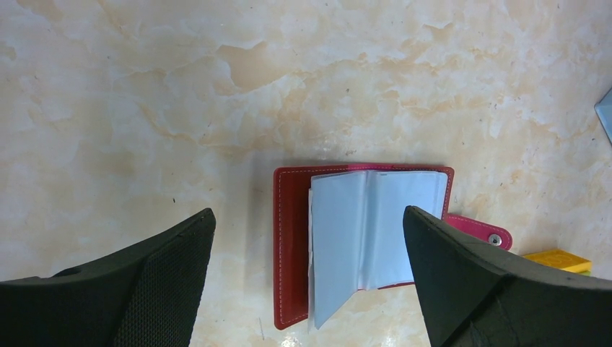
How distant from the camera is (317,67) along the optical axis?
0.211 metres

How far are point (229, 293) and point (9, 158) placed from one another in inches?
5.88

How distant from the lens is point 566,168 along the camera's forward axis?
316mm

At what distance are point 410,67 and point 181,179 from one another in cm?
18.1

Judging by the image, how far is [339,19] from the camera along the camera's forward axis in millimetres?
210

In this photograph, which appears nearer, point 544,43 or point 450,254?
point 450,254

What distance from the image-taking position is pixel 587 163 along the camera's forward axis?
32.6 cm

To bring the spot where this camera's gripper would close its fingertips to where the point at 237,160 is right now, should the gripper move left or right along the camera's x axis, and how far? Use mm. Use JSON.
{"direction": "left", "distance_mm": 48}

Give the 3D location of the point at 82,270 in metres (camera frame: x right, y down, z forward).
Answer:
(-0.057, 0.024, 0.077)

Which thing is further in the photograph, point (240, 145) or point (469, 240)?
point (240, 145)

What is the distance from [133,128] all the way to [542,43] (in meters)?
0.335

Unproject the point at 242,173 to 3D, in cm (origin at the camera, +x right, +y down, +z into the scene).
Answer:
(-4.6, 0.0, 20.7)

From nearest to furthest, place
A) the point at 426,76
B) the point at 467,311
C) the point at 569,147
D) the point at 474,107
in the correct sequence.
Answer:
the point at 467,311, the point at 426,76, the point at 474,107, the point at 569,147

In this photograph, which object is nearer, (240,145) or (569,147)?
(240,145)

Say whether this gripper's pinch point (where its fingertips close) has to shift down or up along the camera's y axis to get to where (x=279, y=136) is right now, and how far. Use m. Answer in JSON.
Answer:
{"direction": "up", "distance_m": 0.044}

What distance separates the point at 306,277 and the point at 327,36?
167 millimetres

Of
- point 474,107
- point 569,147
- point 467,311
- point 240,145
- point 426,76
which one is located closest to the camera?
point 467,311

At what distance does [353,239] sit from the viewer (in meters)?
0.230

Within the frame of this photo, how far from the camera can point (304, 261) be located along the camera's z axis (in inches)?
8.67

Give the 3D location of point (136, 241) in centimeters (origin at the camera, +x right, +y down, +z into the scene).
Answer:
(-10.9, 4.2, 19.2)

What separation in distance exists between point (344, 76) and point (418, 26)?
71 millimetres

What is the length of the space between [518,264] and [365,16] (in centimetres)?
19.0

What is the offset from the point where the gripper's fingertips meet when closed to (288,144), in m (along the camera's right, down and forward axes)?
(-0.016, -0.039, 0.064)

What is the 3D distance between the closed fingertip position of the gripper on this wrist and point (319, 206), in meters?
0.056

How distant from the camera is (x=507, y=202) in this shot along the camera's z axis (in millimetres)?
296

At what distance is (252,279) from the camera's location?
223 millimetres

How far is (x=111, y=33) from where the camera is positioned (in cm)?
16.9
